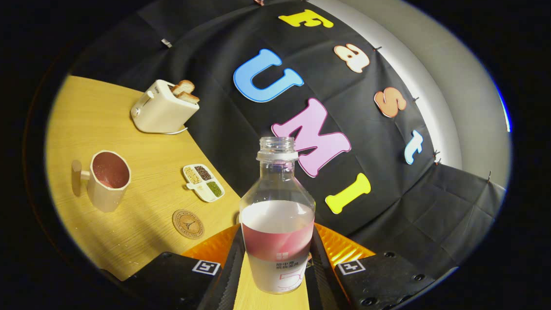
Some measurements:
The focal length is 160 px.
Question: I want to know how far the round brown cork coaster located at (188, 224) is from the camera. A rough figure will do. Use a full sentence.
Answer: The z-distance from the camera to the round brown cork coaster located at (188, 224) is 30 cm.

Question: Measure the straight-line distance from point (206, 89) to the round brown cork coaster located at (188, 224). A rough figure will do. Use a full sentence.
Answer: The distance of point (206, 89) from the round brown cork coaster located at (188, 224) is about 75 cm.

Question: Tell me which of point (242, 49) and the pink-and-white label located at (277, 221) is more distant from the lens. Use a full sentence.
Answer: Of the two, point (242, 49) and the pink-and-white label located at (277, 221), the farther is point (242, 49).

